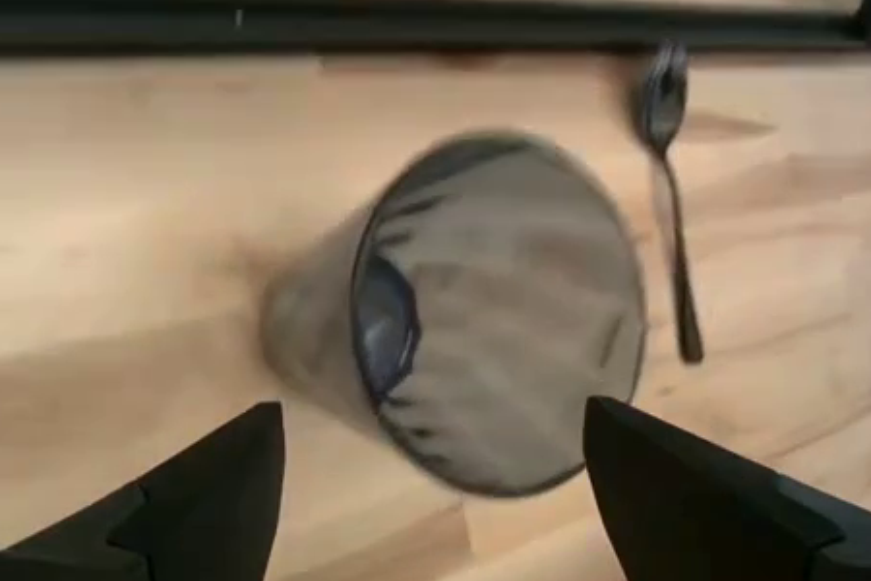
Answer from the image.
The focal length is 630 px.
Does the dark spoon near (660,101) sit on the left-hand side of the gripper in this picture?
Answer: no
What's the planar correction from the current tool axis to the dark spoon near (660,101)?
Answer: 13.8 centimeters to the right, 5.1 centimeters up
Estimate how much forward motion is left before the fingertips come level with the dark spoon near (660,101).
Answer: 24.9 centimeters
